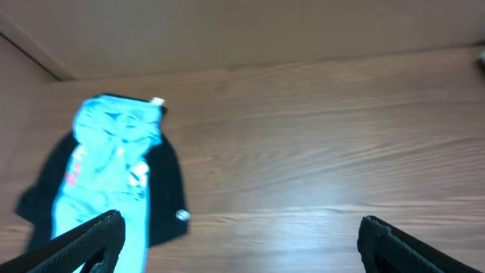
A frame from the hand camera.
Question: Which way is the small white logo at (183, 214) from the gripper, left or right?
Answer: Looks like left.

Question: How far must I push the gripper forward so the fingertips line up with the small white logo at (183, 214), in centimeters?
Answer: I'd say 28.2 cm.

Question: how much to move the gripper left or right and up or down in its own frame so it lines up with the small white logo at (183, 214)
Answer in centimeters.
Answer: Move 11.4 cm to the left and 26.5 cm down.

